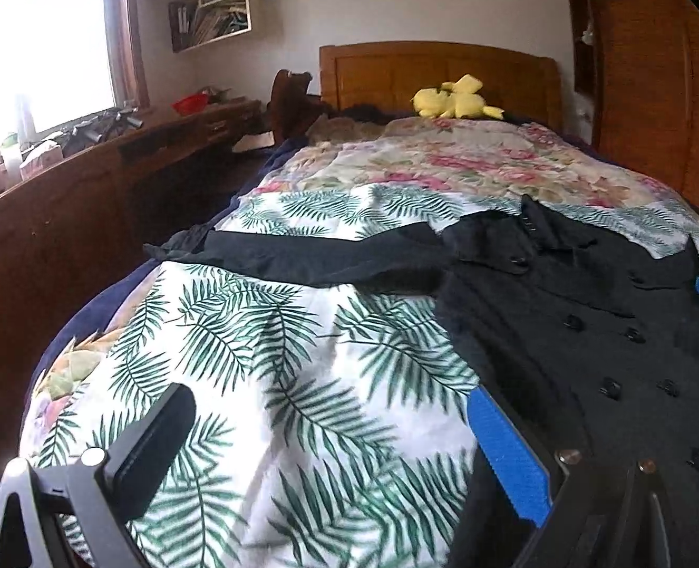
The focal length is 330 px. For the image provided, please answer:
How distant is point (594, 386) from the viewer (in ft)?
0.70

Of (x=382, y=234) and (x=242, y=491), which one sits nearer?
(x=242, y=491)

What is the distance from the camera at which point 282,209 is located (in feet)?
2.06

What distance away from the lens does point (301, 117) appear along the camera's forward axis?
1.35 meters

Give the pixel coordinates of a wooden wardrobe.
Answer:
(662, 75)

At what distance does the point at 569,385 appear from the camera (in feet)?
0.72

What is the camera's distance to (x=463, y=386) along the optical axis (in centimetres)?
25.1

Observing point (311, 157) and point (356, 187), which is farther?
point (311, 157)

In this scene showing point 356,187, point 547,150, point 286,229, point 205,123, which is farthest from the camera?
point 205,123

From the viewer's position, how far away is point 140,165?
91.5cm

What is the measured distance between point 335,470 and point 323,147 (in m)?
1.18

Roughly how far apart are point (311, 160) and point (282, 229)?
0.56 meters

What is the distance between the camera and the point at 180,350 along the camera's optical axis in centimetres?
29.4

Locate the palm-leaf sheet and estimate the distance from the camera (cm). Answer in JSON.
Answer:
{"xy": [252, 364], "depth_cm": 27.6}

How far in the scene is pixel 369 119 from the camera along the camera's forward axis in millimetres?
1516

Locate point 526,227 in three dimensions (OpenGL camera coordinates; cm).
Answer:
(29.8, 9.6, -48.0)

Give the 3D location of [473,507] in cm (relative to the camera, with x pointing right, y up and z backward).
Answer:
(6.7, -11.6, -13.1)

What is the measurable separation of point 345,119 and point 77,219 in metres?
1.26

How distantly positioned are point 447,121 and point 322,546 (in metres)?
1.66

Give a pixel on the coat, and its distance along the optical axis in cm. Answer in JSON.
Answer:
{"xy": [599, 344], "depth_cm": 26.4}
